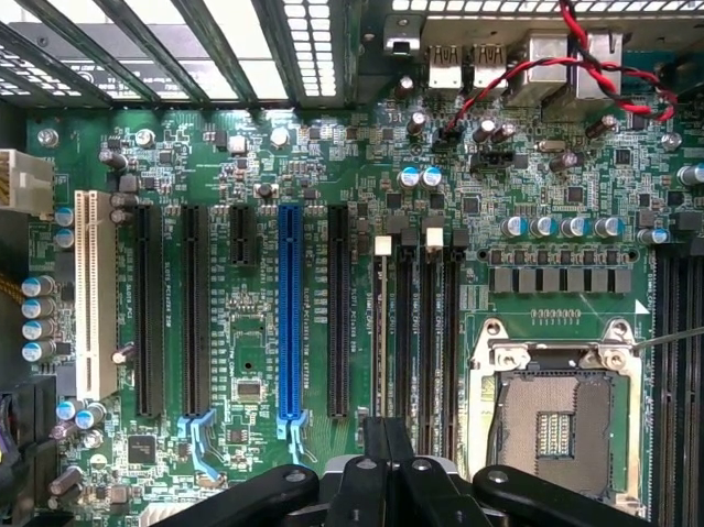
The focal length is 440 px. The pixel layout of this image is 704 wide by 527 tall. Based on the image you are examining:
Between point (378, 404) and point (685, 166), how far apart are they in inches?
6.74

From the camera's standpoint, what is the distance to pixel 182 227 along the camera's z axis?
18.0cm

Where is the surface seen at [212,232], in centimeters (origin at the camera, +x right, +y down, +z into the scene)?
(-6.1, -1.3, 18.9)

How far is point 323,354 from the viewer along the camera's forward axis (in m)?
0.191

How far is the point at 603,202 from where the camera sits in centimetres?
19.0

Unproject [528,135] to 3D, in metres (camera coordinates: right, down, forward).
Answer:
(0.077, -0.056, 0.190)

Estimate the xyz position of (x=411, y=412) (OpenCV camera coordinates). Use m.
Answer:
(0.026, 0.065, 0.189)

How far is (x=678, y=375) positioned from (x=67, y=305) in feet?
0.891

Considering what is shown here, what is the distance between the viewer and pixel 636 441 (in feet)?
0.626

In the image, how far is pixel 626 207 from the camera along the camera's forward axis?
0.190m

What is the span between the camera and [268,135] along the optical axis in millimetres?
189

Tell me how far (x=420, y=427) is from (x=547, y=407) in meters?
0.057

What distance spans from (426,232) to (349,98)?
0.212ft

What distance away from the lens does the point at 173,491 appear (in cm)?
19.0

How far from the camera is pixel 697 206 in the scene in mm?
190

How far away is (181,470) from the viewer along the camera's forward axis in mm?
190

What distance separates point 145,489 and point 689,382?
24.3 centimetres

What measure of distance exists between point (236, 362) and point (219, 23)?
13.1cm
